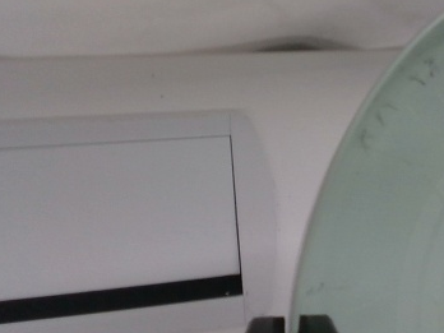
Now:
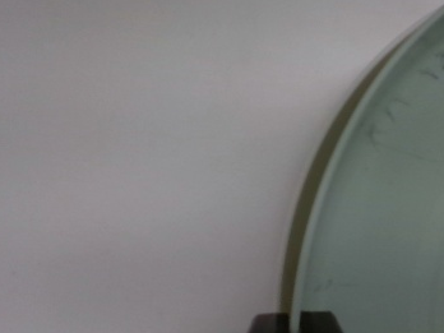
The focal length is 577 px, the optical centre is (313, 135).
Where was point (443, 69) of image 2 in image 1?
moved
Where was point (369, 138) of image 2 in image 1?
moved
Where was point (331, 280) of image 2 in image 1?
moved
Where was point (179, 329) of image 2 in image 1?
out of view
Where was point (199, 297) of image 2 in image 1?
out of view
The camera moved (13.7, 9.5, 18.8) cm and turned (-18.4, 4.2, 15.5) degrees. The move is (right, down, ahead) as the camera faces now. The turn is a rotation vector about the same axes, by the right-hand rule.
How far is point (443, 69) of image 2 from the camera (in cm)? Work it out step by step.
Same point in image 1: it moved, so can't triangulate
Depth ~ 14.1 cm
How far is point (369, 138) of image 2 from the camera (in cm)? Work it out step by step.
Same point in image 1: it moved, so can't triangulate
Depth ~ 13.5 cm
